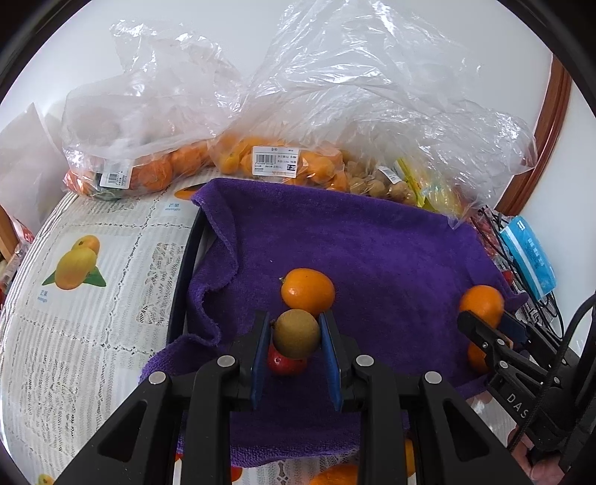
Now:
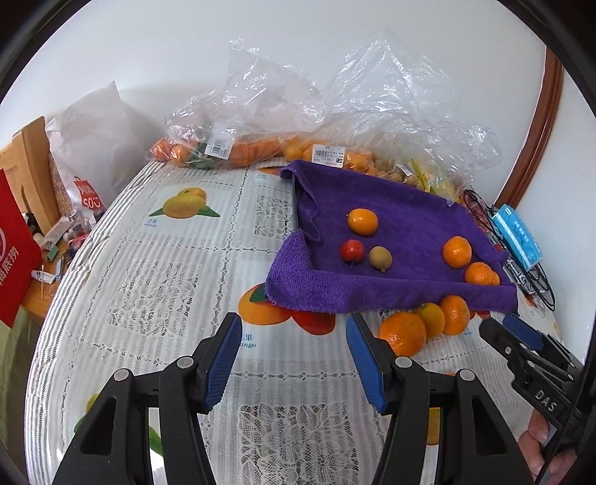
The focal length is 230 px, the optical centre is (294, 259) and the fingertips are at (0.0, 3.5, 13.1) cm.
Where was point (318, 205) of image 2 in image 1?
[237, 259]
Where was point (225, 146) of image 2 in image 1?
[124, 170]
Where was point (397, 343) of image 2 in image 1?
out of view
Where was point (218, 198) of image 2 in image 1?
[110, 253]
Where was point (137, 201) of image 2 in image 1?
[38, 259]
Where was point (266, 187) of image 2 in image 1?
[174, 226]
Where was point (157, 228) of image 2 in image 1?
[47, 304]
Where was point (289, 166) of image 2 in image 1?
[198, 194]
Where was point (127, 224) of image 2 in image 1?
[26, 295]
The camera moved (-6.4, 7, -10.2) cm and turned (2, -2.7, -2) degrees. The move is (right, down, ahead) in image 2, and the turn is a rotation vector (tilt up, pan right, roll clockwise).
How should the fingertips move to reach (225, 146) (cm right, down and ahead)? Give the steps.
Same point in image 1: (124, 170)
Lens distortion: too large to triangulate
Estimated depth ≈ 28.5 cm
Right of the camera ≈ -9.6 cm
Down from the camera ≈ -15.9 cm
Offset = (right, down, depth) - fingertips = (-9.6, -15.9, 28.5) - (0.0, 3.5, 13.1) = (-9.6, -19.4, 15.4) cm
Is that point where the fingertips would close? no
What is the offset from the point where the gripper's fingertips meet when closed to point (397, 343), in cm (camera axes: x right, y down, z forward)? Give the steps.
Same point in image 1: out of view, so can't triangulate
Estimated depth ≈ 15.6 cm
Right of the camera ≈ 8.0 cm
Down from the camera ≈ 6.5 cm
Offset = (right, down, depth) - fingertips = (8.0, 6.5, 15.6) - (0.0, 3.5, 13.1) = (8.0, 3.0, 2.5) cm
Is that point where the fingertips would close? no
